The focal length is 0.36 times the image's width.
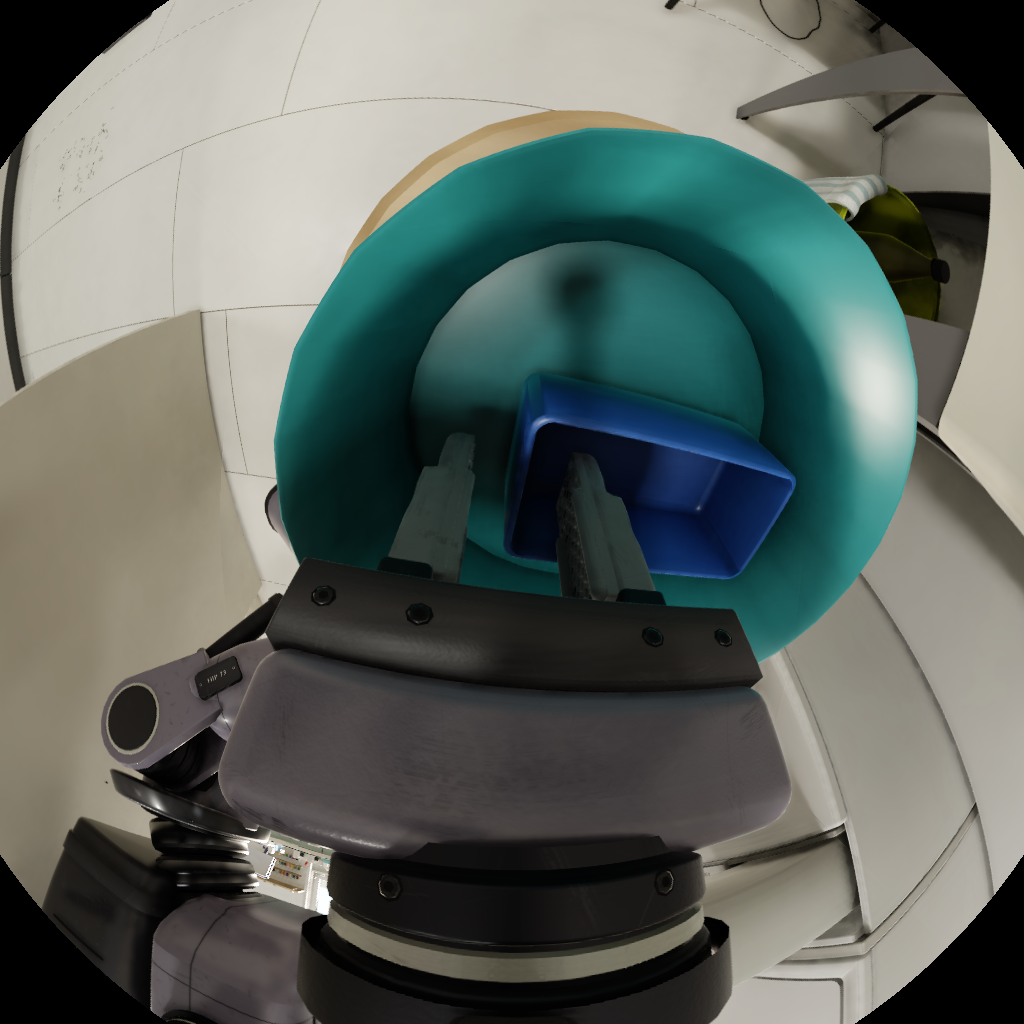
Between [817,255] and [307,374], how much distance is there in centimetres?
15.7

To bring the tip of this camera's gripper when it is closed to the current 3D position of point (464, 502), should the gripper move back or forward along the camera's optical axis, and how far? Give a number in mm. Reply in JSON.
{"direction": "back", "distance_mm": 46}

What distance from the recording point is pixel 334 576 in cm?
6.3

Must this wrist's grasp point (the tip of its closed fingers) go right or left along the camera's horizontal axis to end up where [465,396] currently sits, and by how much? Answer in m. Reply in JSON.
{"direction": "left", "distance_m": 0.026}

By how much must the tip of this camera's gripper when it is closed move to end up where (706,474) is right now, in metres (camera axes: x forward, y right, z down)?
(0.049, 0.114, -0.006)

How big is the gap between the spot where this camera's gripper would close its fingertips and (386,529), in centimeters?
7.1

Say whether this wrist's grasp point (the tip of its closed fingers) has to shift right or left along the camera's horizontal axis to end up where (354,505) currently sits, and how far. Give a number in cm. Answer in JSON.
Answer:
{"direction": "left", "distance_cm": 6.9}

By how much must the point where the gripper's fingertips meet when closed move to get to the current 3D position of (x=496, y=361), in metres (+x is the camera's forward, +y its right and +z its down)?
(0.017, -0.010, -0.057)

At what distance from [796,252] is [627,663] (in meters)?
0.134

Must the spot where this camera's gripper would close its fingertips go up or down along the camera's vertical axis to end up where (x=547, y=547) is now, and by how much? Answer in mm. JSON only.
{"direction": "down", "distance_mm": 33}

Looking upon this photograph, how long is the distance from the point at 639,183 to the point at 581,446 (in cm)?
13.5

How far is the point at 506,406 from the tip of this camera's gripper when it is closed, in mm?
49

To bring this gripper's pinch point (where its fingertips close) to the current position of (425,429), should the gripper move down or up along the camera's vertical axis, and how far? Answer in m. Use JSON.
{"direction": "up", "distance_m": 0.028}

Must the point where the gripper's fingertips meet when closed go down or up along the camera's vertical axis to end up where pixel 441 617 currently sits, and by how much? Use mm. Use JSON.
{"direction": "down", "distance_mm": 34}

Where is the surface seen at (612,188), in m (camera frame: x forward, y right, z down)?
(0.074, 0.028, -0.092)

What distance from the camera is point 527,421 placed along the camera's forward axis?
0.133 meters

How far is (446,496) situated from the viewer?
0.105 m

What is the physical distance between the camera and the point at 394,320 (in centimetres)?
11.0

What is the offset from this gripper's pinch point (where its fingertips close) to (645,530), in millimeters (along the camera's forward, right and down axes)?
(40, 70, 26)

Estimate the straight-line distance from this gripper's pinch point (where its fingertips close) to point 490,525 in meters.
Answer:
0.083
